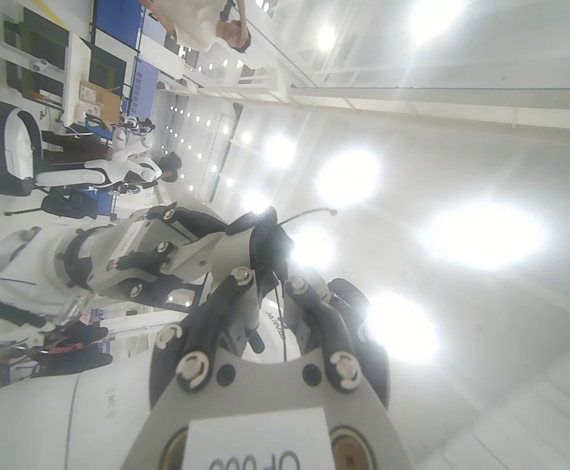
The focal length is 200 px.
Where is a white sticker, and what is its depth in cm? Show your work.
Position in the image: (294, 439)
Edge pixels: (187, 438), (329, 438)
Size in the image = 329 - 187 = 142 px
Physical size ≈ 3.5 cm
Distance = focal length × physical size / size in the image = 200 × 3.5 / 142 = 4.9 cm
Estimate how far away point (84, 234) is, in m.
0.18
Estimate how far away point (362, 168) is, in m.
3.58
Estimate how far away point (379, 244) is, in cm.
338.1
